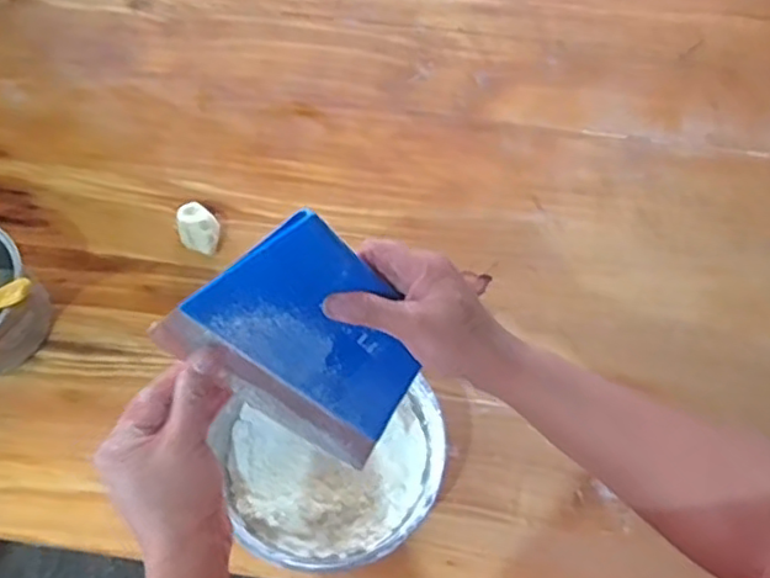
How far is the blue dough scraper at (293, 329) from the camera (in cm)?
49.8
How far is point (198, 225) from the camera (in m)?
0.743
